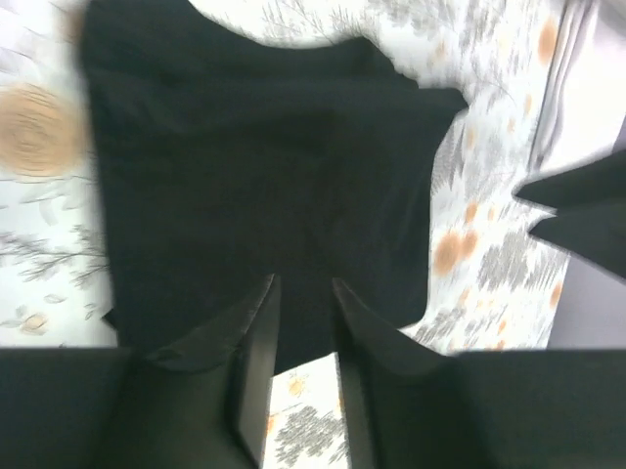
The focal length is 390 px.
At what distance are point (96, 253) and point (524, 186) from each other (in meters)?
0.246

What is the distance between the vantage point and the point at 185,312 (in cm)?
22.6

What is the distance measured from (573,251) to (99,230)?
25.8cm

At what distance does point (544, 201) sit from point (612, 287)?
1.791 ft

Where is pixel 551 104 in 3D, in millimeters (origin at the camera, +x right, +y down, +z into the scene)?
(288, -157, 444)

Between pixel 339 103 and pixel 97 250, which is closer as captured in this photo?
pixel 97 250

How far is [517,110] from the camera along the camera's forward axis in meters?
0.420

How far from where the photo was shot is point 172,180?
0.207 metres

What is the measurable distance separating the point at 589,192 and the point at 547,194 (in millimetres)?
24

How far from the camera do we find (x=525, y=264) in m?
0.532

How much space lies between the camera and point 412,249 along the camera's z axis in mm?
324

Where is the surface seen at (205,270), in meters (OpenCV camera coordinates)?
(-0.059, 0.019, 0.228)

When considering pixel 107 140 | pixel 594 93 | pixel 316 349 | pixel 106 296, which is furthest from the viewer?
pixel 594 93

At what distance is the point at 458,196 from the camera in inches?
15.41

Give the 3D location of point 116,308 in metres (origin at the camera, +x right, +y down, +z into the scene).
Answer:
(-0.102, 0.038, 0.206)

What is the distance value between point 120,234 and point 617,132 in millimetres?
679

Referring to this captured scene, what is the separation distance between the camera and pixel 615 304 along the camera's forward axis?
0.627 metres

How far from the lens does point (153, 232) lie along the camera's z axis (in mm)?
205

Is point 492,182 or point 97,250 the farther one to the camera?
point 492,182

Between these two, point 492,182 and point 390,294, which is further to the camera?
point 492,182

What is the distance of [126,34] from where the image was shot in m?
0.183

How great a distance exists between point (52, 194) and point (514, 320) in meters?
0.588

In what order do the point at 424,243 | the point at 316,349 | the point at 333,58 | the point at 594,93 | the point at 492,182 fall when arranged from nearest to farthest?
the point at 333,58 → the point at 316,349 → the point at 424,243 → the point at 492,182 → the point at 594,93
